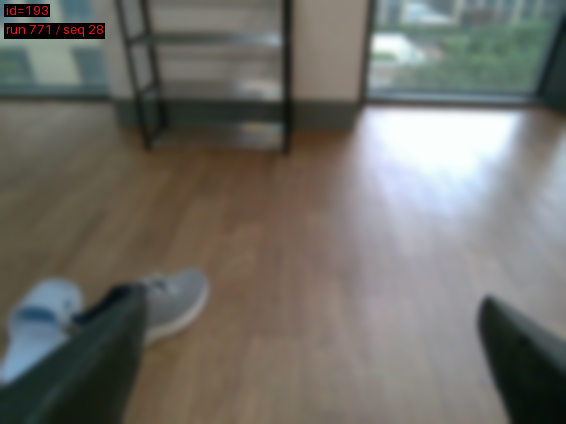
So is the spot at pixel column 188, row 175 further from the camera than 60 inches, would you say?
no
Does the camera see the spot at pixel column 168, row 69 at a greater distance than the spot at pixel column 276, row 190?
yes
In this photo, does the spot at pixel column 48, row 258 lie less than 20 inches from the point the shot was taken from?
no
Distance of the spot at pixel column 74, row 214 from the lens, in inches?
Seen from the camera, the spot at pixel column 74, row 214 lies at a depth of 40.3 inches.
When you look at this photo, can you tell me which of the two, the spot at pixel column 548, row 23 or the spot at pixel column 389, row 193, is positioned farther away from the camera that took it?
Of the spot at pixel column 548, row 23 and the spot at pixel column 389, row 193, the one sitting further away is the spot at pixel column 548, row 23.
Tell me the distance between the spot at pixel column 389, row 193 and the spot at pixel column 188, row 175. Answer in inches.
The actual distance between the spot at pixel column 389, row 193 and the spot at pixel column 188, row 175 is close to 23.5 inches.
